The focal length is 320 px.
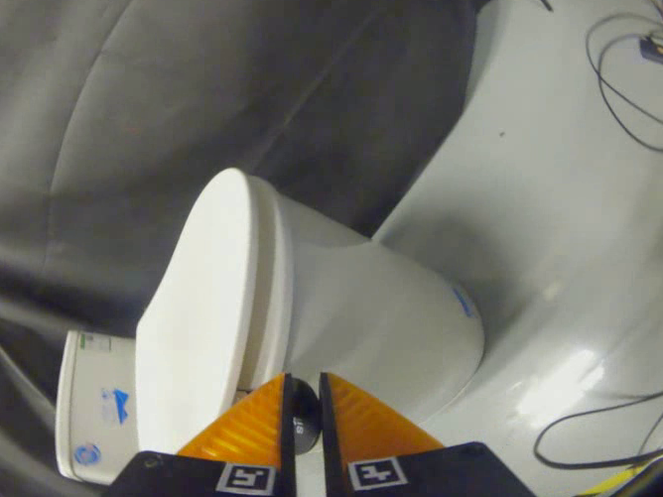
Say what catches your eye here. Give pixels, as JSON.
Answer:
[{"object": "small dark knob", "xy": [307, 418]}, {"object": "toilet lid", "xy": [196, 310]}]

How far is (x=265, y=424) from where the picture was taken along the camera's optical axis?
90mm

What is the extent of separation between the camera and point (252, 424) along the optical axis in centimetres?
9.0

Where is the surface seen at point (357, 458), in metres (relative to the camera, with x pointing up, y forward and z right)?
(-0.068, 0.071, 0.009)

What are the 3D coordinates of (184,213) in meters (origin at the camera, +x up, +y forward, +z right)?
(0.051, 0.380, -0.190)

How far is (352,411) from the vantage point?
0.100 meters

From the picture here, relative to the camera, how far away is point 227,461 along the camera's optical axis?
63 millimetres

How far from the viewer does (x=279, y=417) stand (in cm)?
9.5

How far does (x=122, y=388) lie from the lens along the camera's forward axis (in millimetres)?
320

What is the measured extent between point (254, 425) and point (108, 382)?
38.0 centimetres

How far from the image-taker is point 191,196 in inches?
14.41

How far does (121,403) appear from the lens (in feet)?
0.985
